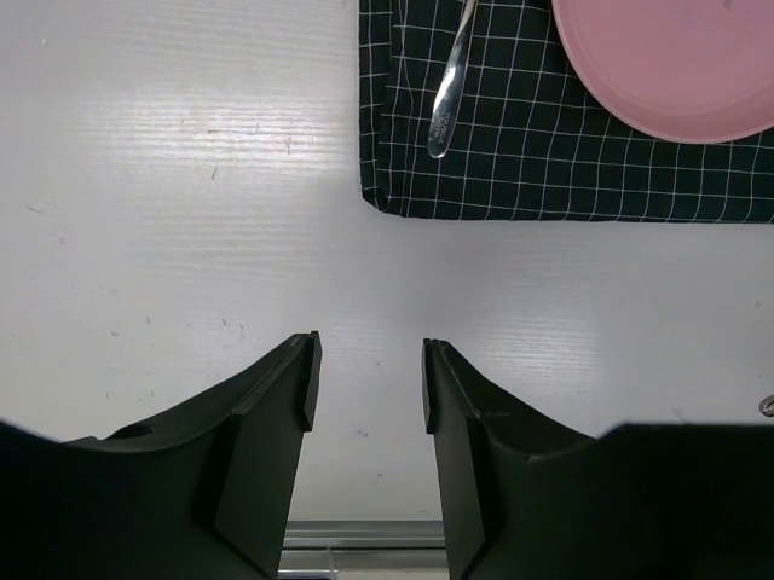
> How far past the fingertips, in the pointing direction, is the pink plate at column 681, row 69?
around 20.6 cm
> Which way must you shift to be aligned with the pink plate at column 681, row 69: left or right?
right
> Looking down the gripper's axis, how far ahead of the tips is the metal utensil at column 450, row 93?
around 19.1 cm
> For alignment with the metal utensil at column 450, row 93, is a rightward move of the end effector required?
yes
